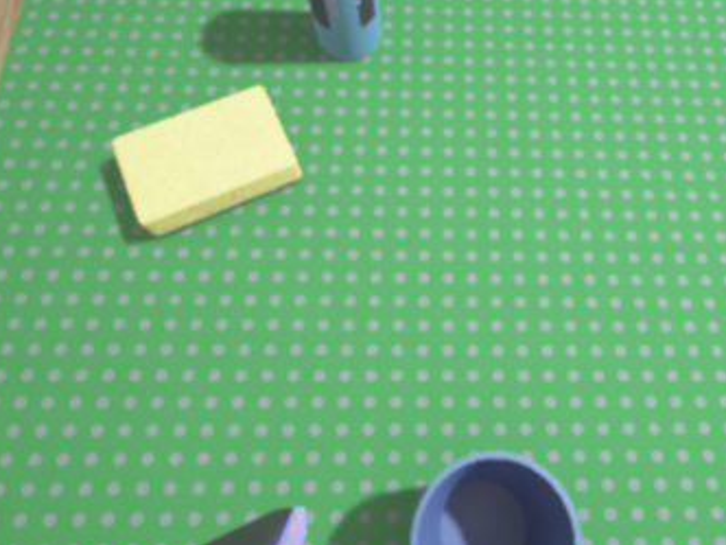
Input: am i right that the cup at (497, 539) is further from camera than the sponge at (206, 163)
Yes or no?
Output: No.
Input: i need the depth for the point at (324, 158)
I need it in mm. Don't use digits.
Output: Four hundred seventy-three millimetres.
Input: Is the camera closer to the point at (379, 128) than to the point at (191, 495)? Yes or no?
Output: No.
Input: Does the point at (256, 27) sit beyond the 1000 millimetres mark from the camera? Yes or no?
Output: No.
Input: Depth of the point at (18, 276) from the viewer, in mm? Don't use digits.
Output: Four hundred sixty-eight millimetres.
